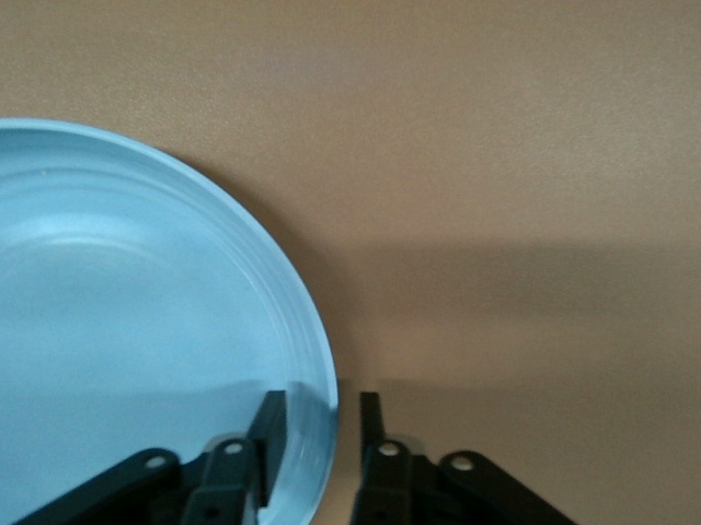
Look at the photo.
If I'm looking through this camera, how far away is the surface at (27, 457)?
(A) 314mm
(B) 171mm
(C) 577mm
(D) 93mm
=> B
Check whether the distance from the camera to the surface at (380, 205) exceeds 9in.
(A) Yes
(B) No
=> B
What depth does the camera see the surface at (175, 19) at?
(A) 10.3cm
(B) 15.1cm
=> B
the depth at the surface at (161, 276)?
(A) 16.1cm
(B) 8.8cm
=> A
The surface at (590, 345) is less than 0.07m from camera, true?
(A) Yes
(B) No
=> B
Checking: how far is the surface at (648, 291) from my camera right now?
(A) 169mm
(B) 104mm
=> A
